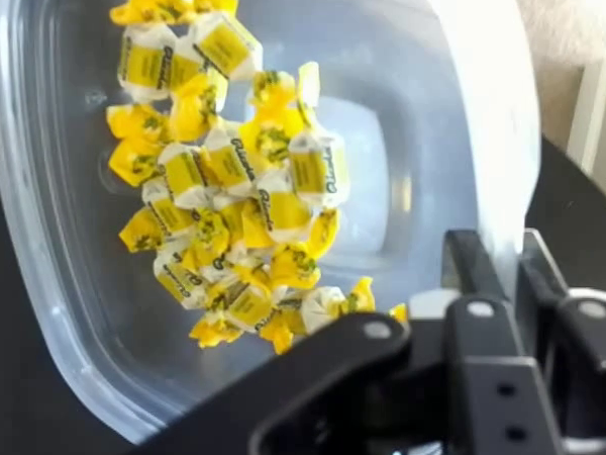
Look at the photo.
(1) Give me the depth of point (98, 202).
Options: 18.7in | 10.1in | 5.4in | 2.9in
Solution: 10.1in
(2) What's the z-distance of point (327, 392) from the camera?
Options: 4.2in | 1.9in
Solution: 4.2in
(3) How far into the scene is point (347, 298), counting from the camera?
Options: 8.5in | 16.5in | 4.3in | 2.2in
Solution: 8.5in
